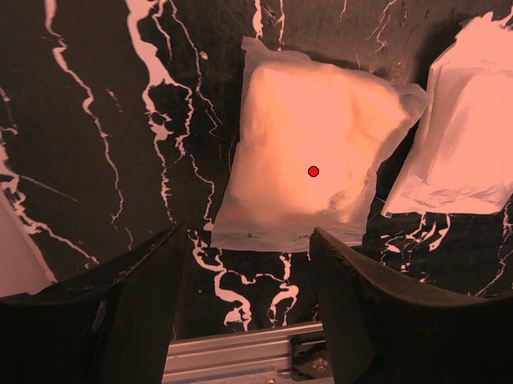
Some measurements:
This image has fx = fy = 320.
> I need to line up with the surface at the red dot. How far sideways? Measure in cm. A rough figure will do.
3 centimetres right
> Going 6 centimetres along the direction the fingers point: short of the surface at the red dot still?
no
